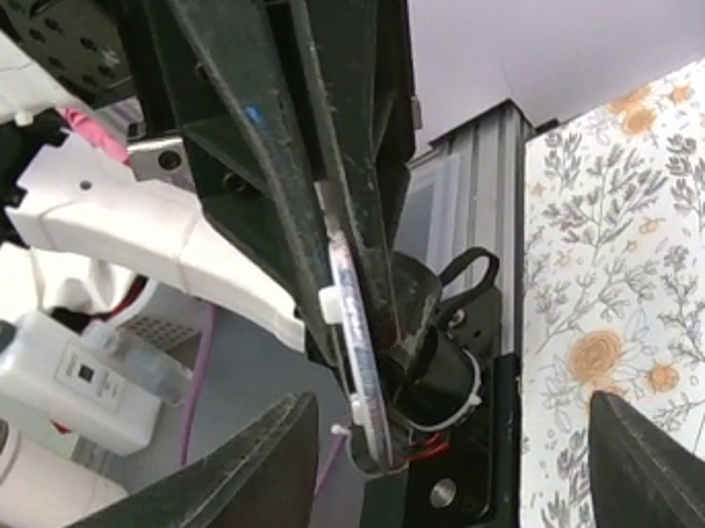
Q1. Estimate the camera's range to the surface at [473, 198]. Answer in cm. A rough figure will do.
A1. 72

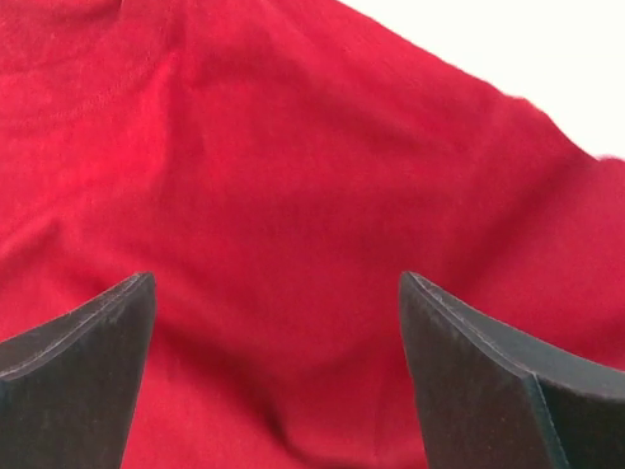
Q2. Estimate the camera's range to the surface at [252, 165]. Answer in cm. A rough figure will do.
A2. 21

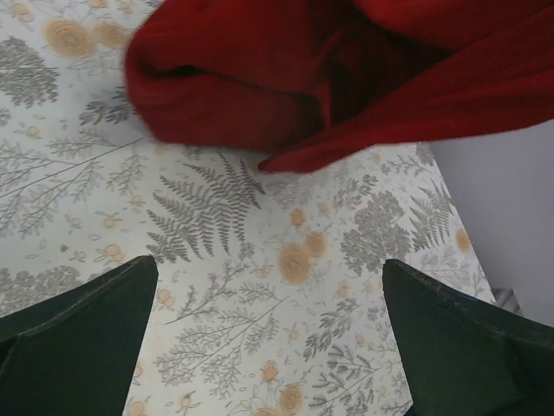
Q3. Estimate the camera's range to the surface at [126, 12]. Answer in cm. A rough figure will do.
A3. 40

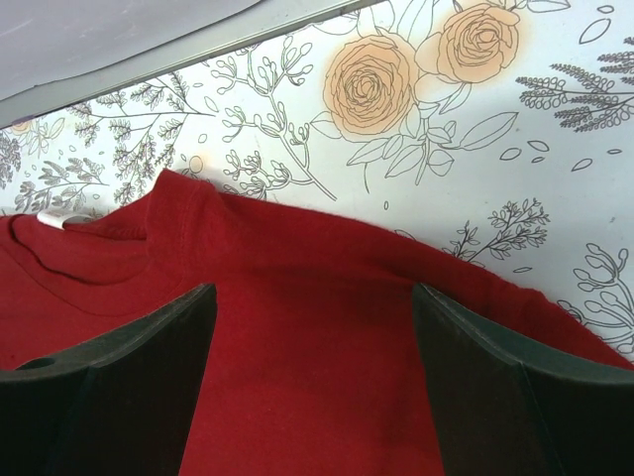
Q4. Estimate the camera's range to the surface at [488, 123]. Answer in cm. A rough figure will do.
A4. 14

